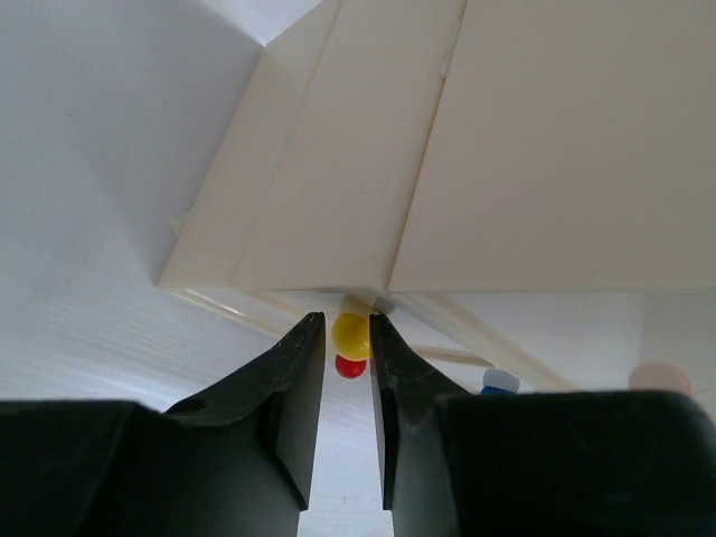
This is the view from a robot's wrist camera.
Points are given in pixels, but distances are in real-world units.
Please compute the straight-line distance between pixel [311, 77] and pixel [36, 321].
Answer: About 16.3 cm.
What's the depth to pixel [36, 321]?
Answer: Roughly 19.1 cm from the viewpoint.
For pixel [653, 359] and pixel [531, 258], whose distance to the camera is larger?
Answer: It's pixel [653, 359].
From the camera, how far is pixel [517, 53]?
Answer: Estimated at 10.9 cm.
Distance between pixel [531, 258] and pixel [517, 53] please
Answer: roughly 5.8 cm
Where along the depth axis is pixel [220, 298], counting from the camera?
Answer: It's 19.9 cm away.
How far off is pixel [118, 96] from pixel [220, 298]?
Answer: approx 11.6 cm
